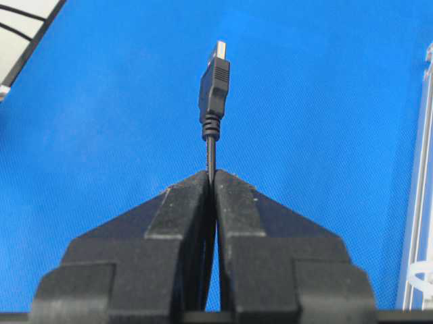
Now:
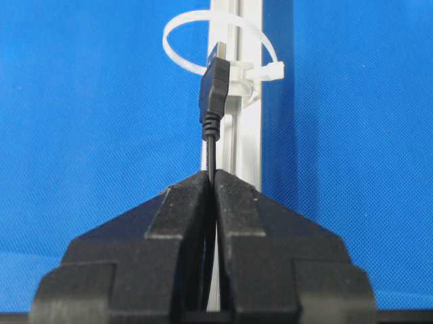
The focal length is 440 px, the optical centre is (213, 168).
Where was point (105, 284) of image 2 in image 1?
on the gripper
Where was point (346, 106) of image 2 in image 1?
out of view
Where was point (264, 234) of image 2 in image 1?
on the gripper
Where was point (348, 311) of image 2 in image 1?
on the gripper
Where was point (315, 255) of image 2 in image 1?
on the gripper
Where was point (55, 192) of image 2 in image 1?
out of view
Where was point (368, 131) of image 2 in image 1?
out of view
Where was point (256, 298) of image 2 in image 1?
on the gripper
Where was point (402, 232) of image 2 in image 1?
out of view
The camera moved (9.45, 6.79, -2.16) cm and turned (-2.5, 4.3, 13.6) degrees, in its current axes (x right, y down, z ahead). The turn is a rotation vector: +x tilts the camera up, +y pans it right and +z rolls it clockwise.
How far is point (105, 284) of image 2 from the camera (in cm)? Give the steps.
In image 1: it moves with the camera, so can't triangulate
Depth by eye ≈ 6.8 cm
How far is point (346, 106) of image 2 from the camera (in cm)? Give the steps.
In image 1: out of view, so can't triangulate
Depth by eye ≈ 24.6 cm
